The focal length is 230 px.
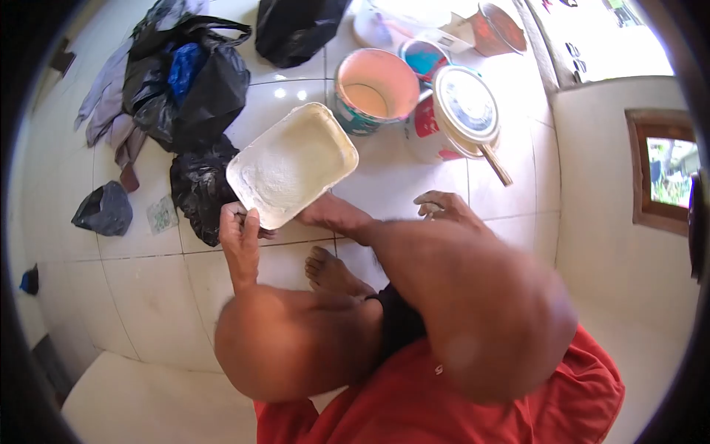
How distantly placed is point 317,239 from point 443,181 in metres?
0.37

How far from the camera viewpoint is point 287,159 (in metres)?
0.38

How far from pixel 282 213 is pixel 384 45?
19.12 inches

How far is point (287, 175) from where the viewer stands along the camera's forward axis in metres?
0.39

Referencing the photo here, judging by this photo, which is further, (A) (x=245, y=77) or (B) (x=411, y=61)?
(B) (x=411, y=61)

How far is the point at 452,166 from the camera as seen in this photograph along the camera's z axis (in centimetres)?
58.9

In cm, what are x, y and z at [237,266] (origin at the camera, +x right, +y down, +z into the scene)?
(-17.6, 5.9, 29.5)

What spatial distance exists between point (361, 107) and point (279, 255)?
0.43 m

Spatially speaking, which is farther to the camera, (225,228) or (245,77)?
(245,77)

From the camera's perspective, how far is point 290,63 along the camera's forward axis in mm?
438

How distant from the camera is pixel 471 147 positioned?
399mm

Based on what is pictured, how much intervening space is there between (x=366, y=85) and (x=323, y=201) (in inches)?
12.42

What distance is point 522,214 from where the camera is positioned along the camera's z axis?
704 millimetres

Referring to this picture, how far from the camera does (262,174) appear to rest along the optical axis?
1.254 feet

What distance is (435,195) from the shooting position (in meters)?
0.40

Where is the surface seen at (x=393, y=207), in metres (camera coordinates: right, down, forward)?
(0.091, -0.047, 0.585)

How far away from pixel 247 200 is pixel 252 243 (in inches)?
3.10

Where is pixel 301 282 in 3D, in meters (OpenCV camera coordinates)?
(-0.135, 0.134, 0.523)

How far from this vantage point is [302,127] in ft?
1.23

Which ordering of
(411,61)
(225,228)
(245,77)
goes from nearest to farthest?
(225,228) → (245,77) → (411,61)

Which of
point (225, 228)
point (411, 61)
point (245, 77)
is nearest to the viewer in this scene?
point (225, 228)

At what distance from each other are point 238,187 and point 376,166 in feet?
1.13
